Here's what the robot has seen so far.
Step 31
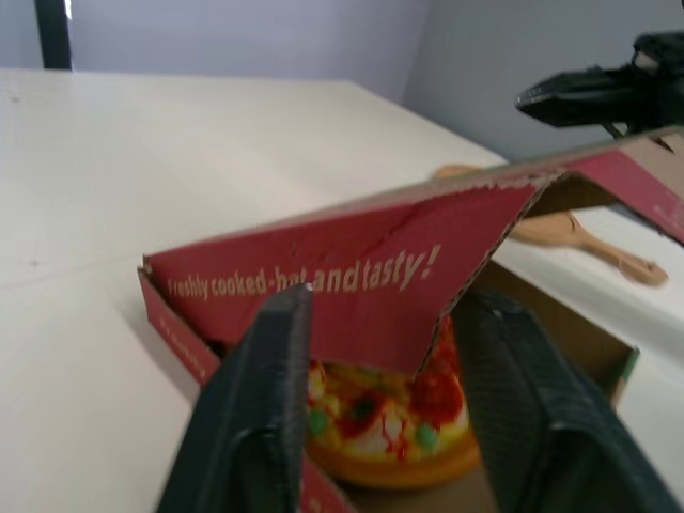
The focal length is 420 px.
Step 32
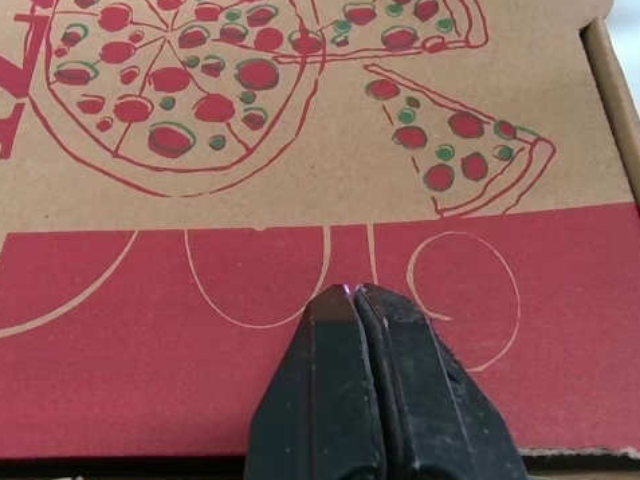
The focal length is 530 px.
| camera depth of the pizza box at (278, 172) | 4.7 inches |
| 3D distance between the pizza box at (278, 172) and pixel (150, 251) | 1.3 inches |
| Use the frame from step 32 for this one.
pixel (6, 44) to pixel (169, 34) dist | 1.8 inches |
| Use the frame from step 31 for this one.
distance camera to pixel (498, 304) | 3.1 inches |
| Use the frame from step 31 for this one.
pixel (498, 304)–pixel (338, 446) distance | 6.0 inches |
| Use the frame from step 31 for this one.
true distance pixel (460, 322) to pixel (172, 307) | 7.2 inches |
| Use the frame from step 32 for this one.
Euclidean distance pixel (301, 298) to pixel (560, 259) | 2.0 inches |
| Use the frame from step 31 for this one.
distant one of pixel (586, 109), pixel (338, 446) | pixel (586, 109) |
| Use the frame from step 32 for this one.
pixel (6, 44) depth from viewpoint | 5.5 inches |
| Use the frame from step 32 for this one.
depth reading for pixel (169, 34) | 5.5 inches |
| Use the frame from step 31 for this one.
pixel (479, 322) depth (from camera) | 3.1 inches |
